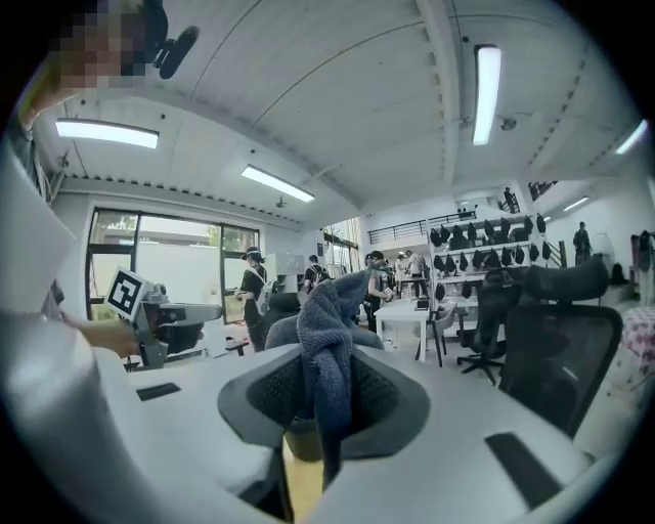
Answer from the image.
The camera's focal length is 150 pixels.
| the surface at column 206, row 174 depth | 177 cm. |
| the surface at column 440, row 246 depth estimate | 206 cm. |
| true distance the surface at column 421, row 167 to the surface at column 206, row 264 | 437 cm. |
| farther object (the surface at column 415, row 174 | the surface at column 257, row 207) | The surface at column 257, row 207. |
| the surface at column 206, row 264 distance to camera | 263 cm. |
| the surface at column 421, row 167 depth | 212 cm. |
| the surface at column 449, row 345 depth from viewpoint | 183 cm. |
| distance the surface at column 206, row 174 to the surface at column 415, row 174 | 346 cm. |
